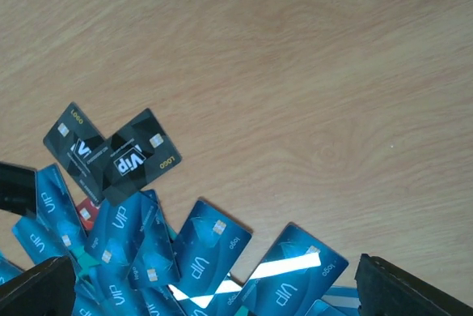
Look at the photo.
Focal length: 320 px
Query: If the gripper pulled the blue card at [298, 269] sideways toward itself, which way would the blue card at [298, 269] slide, left or right, from the camera's view?
Result: Left
Query: Sweeping the gripper from the image's left edge toward its right edge, which object does it meet first, the blue card at [298, 269] or the black card at [6, 184]?
Result: The black card
Query: If grasping right here misses the black card at [6, 184], should the retry be further to the right or left in the camera view?
Result: Left
